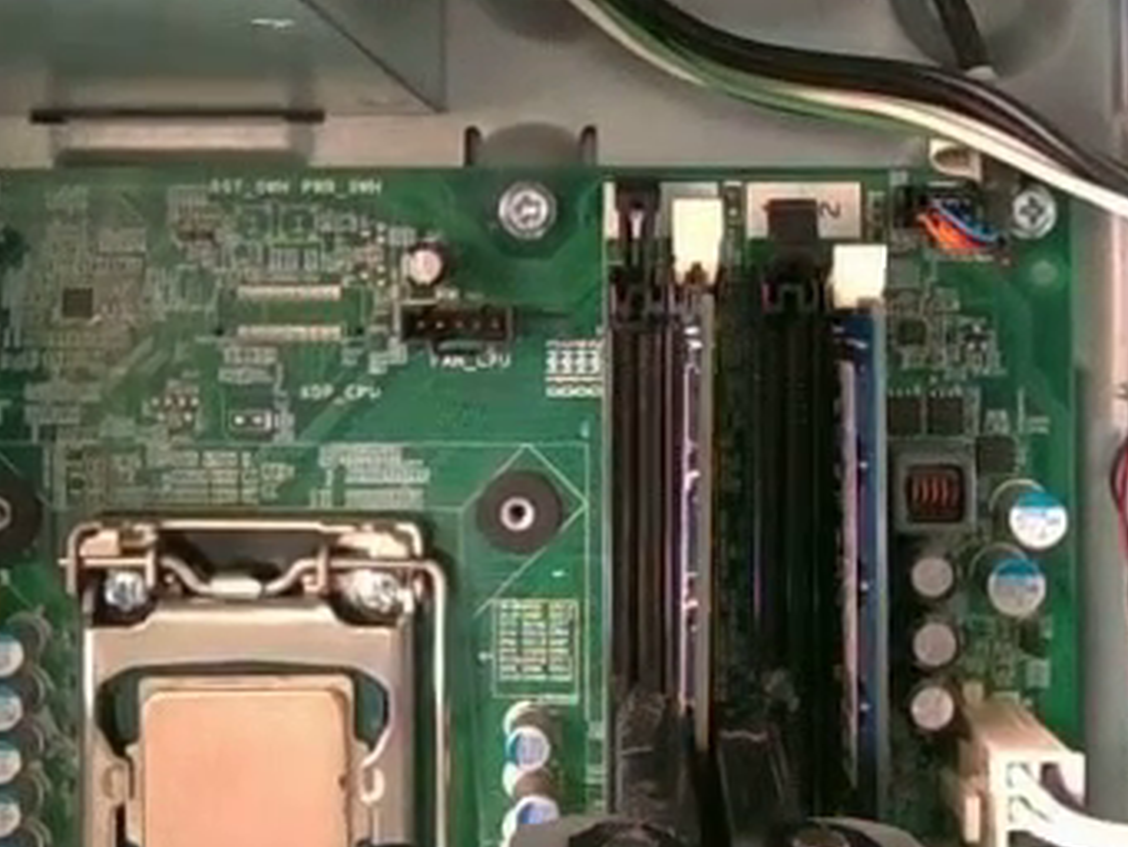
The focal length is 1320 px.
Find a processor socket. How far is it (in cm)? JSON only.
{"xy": [243, 779], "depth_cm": 18.1}
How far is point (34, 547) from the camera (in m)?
0.187
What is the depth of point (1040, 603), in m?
0.180
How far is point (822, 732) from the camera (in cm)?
16.9
